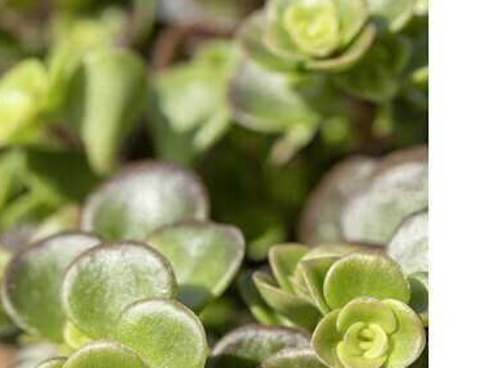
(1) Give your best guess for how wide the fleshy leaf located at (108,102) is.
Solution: I'd say 0.6 inches.
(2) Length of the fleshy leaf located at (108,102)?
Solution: Best guess, 1.1 inches.
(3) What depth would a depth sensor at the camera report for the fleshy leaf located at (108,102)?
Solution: The depth is 14.4 inches.
